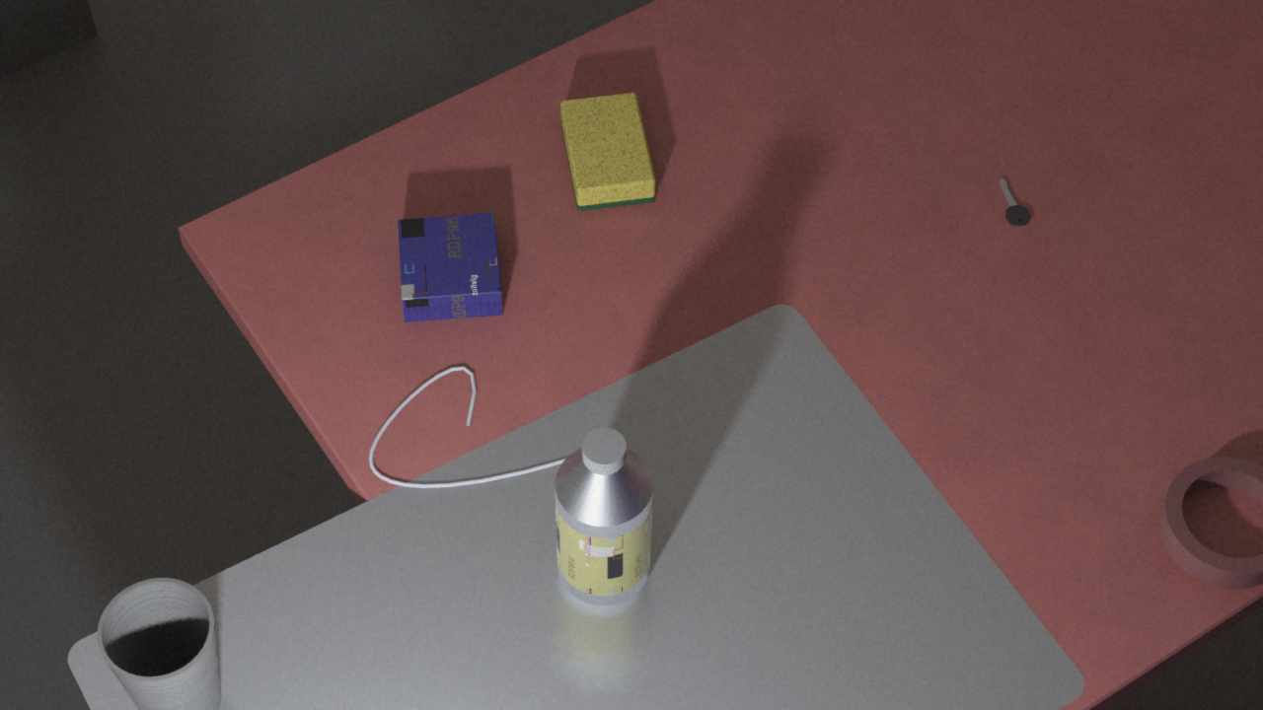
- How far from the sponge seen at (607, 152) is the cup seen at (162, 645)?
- Around 0.56 m.
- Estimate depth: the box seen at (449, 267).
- The box seen at (449, 267) sits about 1.74 m away.
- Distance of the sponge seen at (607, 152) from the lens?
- Maybe 1.82 m.
